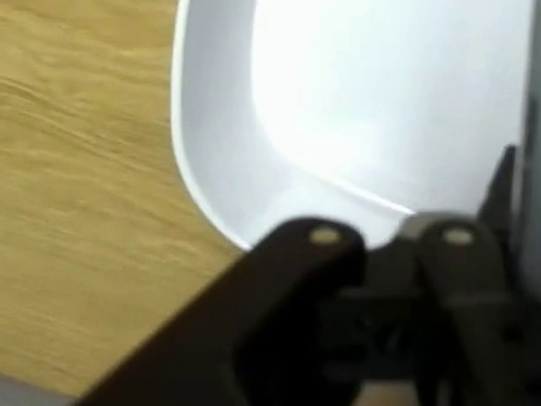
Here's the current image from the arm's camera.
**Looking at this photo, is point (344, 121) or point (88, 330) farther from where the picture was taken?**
point (88, 330)

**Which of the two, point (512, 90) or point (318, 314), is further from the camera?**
point (512, 90)

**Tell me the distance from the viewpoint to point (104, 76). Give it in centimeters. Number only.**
35.8

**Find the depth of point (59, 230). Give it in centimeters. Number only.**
38.8

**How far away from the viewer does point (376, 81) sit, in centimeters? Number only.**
31.9

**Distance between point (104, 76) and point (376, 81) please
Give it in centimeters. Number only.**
11.1

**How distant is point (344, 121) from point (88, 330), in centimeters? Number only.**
15.4

